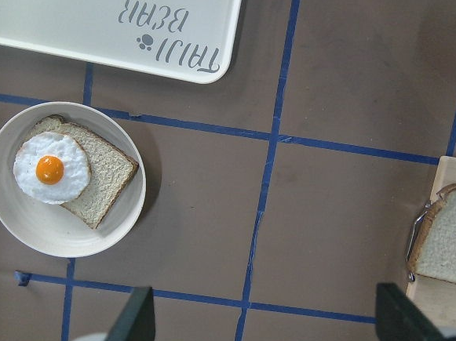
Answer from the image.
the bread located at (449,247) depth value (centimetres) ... 48
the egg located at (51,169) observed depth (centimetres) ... 44
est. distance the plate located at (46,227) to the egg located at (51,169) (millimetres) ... 92
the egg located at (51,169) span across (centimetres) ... 9
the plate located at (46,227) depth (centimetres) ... 48
